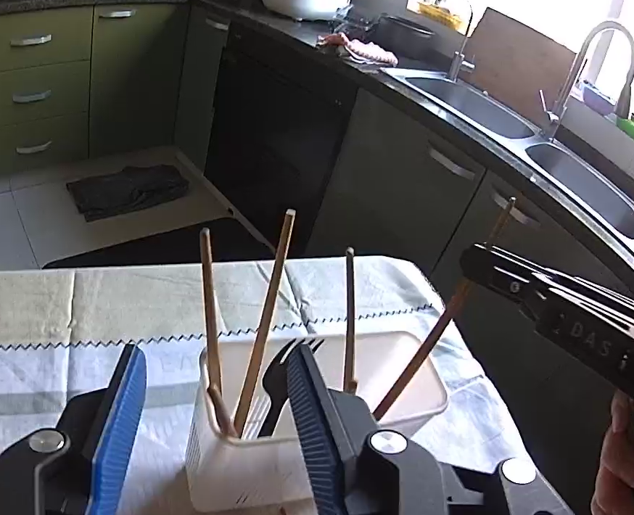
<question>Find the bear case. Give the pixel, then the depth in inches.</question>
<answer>There isn't a bear case in this view.</answer>
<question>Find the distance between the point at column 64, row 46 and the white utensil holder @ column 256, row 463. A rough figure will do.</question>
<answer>62 in.</answer>
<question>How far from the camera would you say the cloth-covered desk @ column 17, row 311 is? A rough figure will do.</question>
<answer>14 in.</answer>
